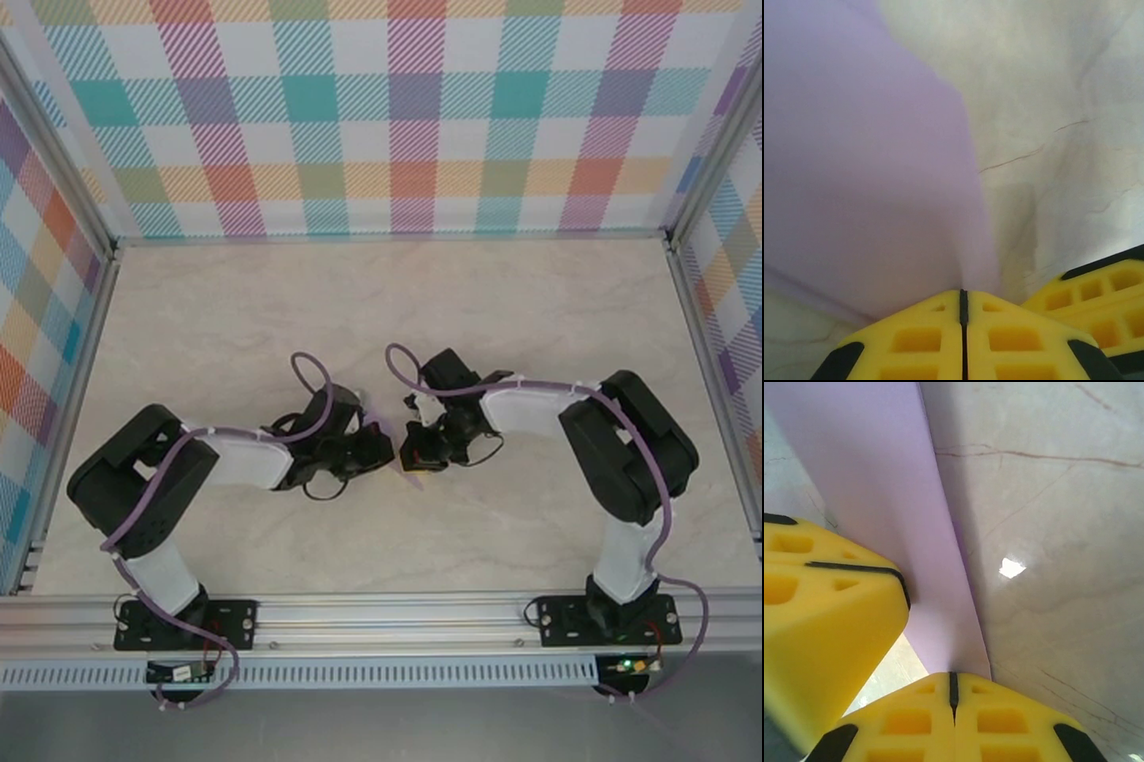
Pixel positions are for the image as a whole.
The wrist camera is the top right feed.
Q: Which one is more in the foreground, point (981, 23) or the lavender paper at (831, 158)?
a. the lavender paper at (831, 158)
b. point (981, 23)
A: a
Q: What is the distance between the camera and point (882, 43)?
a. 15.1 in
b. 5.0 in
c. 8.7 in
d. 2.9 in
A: d
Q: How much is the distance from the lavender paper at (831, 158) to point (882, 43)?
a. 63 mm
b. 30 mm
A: b
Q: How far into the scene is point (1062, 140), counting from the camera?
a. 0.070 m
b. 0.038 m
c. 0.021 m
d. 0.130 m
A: d
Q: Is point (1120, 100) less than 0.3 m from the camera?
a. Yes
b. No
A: a
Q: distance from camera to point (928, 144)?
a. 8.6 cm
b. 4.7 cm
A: a
